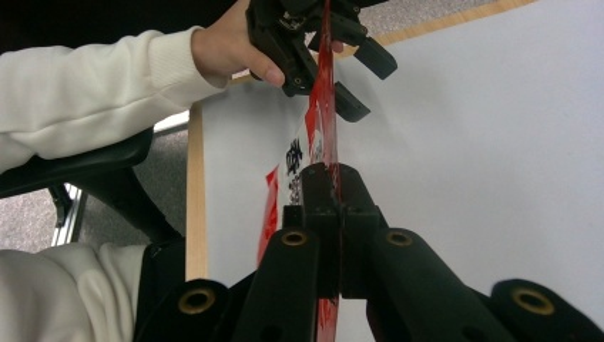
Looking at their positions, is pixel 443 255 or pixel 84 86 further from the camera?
pixel 84 86

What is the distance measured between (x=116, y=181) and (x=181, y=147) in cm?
80.1

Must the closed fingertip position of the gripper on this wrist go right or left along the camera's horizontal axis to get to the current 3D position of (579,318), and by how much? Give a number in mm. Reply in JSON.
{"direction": "right", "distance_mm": 38}

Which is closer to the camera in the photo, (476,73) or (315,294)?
(315,294)

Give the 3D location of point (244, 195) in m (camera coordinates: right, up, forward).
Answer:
(-0.058, -0.026, 0.317)

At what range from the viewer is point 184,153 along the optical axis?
4.054 feet

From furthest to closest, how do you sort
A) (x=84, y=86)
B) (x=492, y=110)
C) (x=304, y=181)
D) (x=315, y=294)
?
(x=84, y=86) → (x=492, y=110) → (x=304, y=181) → (x=315, y=294)

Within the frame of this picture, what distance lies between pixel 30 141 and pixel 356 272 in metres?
0.428

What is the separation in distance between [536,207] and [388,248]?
26.1cm

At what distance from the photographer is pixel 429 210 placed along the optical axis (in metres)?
0.275

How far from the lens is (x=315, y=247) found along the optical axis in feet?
0.226

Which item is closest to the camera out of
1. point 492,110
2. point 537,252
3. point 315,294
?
point 315,294

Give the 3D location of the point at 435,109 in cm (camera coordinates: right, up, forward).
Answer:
(13.9, 6.4, 32.2)

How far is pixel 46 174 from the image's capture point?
37.9 cm

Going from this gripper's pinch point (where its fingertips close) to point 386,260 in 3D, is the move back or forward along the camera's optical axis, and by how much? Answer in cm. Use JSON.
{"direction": "back", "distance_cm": 4.8}

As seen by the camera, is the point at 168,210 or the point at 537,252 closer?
the point at 537,252

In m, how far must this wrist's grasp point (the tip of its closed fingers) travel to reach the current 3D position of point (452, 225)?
0.199

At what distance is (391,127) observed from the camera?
322mm

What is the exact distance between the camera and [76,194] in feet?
4.497

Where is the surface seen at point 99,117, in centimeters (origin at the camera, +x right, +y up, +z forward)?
(-23.3, 6.1, 35.4)

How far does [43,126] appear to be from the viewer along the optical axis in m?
0.349

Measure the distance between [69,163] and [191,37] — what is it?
8.77 inches

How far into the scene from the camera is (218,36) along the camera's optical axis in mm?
295

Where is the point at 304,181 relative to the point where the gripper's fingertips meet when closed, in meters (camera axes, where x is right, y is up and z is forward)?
(-0.008, 0.003, -0.006)

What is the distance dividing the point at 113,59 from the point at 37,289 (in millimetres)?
271

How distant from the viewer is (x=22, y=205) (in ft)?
4.687

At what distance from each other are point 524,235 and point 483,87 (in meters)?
0.158
